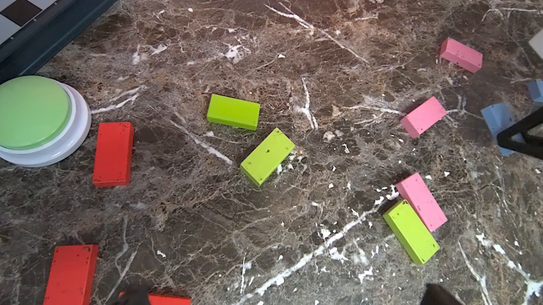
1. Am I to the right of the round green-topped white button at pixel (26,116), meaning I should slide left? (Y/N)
Y
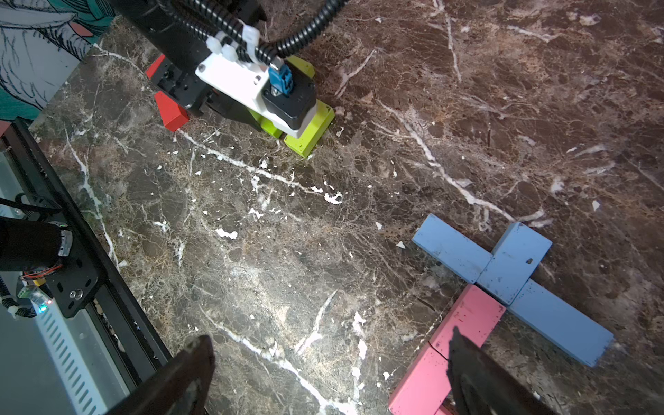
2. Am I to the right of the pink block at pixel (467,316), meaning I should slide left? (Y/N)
N
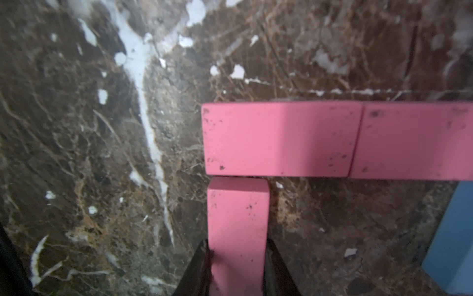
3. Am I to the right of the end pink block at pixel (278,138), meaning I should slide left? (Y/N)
N
